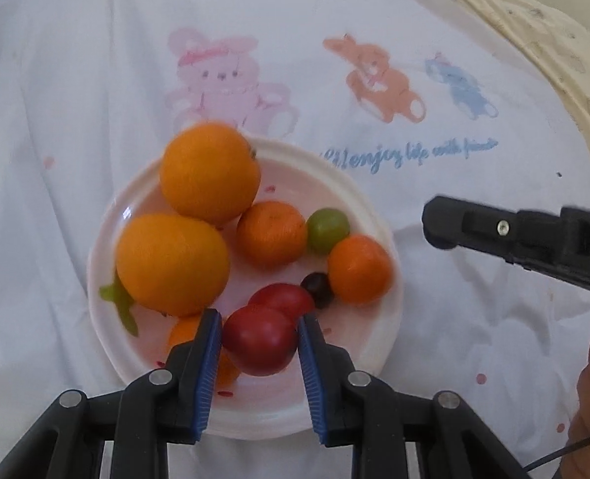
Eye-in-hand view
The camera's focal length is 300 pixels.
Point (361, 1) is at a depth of 37.3 centimetres.
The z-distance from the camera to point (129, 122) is 19.8 centimetres.
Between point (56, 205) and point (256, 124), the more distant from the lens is point (256, 124).
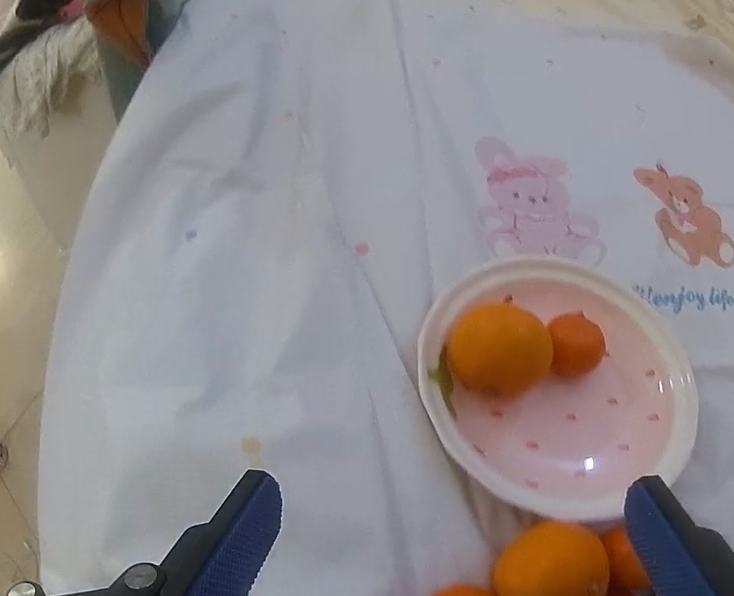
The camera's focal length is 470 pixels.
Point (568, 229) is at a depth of 38.5 centimetres.
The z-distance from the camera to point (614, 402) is 29.4 centimetres.
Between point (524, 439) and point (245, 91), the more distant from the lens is point (245, 91).
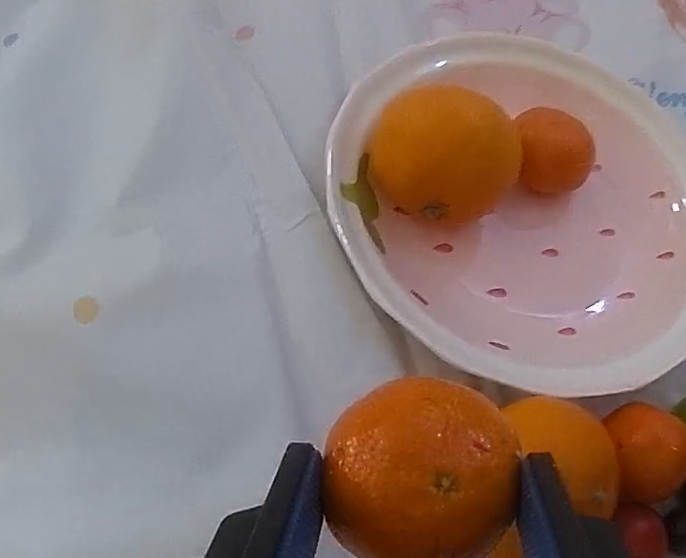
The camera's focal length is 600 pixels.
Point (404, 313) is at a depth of 22.3 centimetres.
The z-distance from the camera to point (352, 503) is 10.7 centimetres.
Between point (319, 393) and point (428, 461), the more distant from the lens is point (319, 393).
